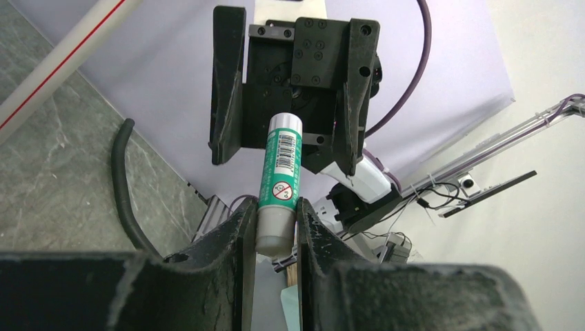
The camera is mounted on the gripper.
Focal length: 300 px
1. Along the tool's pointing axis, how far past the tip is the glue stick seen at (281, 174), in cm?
0.7 cm in the pointing direction.
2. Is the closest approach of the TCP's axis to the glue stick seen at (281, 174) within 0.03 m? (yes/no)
yes
